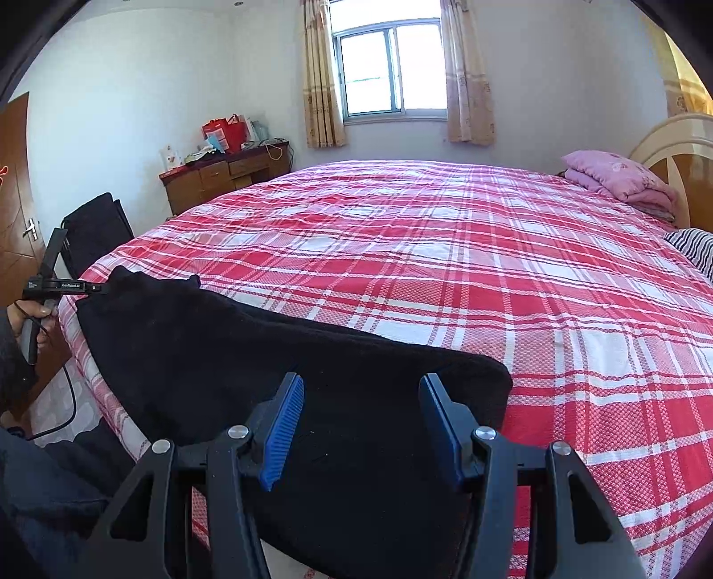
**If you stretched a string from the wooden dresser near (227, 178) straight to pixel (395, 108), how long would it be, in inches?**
60.8 in

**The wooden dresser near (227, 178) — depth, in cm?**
183.2 cm

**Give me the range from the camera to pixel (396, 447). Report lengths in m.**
0.125 m

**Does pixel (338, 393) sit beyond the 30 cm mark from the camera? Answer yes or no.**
no

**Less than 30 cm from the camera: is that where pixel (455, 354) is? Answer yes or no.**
yes

